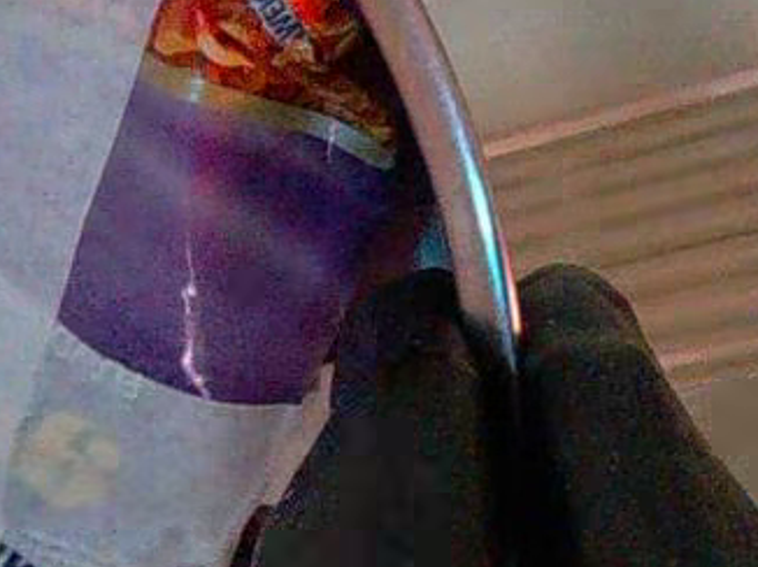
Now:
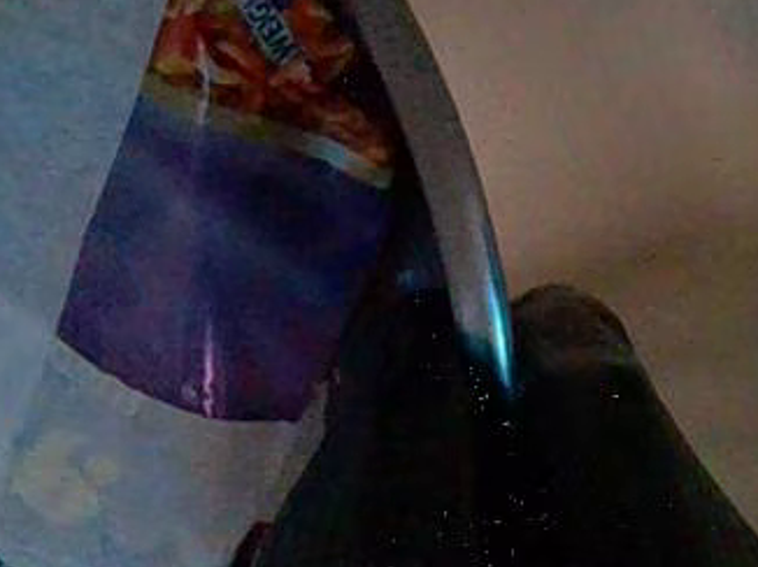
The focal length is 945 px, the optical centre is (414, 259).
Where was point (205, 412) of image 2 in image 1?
moved
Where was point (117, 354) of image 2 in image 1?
moved
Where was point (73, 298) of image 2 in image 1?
moved
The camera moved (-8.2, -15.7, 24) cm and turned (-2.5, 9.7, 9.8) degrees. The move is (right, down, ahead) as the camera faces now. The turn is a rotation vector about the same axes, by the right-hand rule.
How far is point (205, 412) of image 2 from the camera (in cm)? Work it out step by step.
Match in image 1: it moved, so can't triangulate
Estimated depth ≈ 10.6 cm
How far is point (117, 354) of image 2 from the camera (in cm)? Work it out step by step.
Match in image 1: it moved, so can't triangulate
Estimated depth ≈ 10.8 cm
